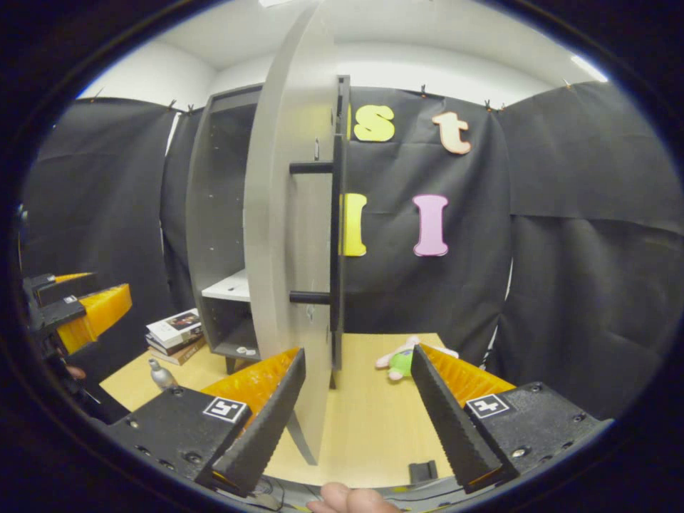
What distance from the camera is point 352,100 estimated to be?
37.76 inches

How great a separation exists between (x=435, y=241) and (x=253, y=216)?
976 mm

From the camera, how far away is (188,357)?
624 mm

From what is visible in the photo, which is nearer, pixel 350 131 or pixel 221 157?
pixel 221 157

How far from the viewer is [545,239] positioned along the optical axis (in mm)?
684

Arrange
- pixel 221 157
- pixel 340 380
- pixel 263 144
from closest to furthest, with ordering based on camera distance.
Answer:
pixel 263 144, pixel 221 157, pixel 340 380

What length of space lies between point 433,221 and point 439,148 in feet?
1.41

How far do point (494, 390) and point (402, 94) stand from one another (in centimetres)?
140.8

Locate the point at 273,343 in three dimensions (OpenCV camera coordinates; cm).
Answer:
(-6.0, 8.4, 17.8)

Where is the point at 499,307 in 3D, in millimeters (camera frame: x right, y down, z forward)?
(841, 306, 986)

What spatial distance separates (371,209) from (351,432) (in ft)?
3.17

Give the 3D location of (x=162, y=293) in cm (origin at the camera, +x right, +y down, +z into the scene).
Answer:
(-96.3, 21.6, 92.1)

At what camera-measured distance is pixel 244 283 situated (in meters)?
0.58

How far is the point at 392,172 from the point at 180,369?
1288mm

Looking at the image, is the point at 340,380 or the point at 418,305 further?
the point at 418,305

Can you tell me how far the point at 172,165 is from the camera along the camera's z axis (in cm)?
92.2

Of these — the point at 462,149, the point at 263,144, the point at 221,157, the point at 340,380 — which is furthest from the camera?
the point at 462,149

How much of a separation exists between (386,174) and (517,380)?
54.23 inches

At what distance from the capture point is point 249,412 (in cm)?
6.8

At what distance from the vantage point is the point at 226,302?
24.00 inches

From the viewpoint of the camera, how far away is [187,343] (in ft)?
2.14

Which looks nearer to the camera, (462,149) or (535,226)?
(535,226)

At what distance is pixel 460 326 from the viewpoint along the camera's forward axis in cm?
104.2
